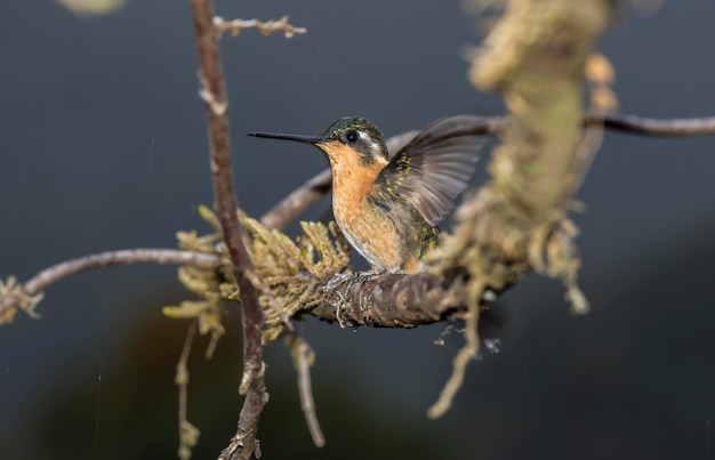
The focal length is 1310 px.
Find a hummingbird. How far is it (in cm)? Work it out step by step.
Location: (394, 184)
Edges: (332, 200), (474, 166)
Size in the image = √((474 - 332)² + (200 - 166)²) = 146 px
True size ≈ 5.3 cm
Distance from the camera = focal length × true size / size in the image = 1310 × 5.3 / 146 = 47.6 cm
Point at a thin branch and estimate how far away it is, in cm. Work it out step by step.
Location: (306, 385)
Edges: (295, 332), (318, 446)
Size in the image = √((318 - 295)² + (446 - 332)²) = 116 px
True size ≈ 3.3 cm
Distance from the camera = focal length × true size / size in the image = 1310 × 3.3 / 116 = 37.3 cm
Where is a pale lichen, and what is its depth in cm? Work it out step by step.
Location: (268, 273)
Edges: (163, 309), (348, 252)
Size in the image = √((348 - 163)² + (309 - 252)²) = 194 px
True size ≈ 6.7 cm
Distance from the camera = focal length × true size / size in the image = 1310 × 6.7 / 194 = 45.2 cm
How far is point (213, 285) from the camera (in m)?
0.461
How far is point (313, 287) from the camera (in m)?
0.449
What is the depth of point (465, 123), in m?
0.420
